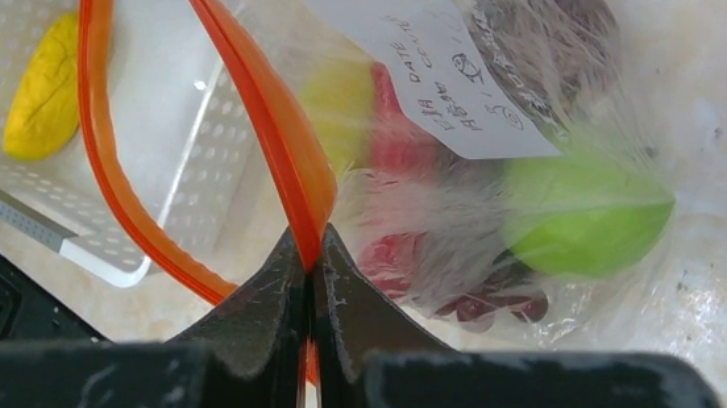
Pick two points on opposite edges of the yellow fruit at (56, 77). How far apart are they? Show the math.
True span ≈ 11.4 cm
Edges: (31, 160), (76, 14)
Span in the image = √((76 - 31)² + (160 - 14)²) = 153 px
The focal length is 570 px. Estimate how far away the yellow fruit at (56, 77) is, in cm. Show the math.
Depth = focal length × true span / span in the image = 570 × 11.4 / 153 = 42.5 cm
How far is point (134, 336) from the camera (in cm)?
41.8
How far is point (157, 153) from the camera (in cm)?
42.3
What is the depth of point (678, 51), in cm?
30.9
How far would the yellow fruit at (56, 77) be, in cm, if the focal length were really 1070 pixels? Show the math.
Depth = focal length × true span / span in the image = 1070 × 11.4 / 153 = 79.7 cm
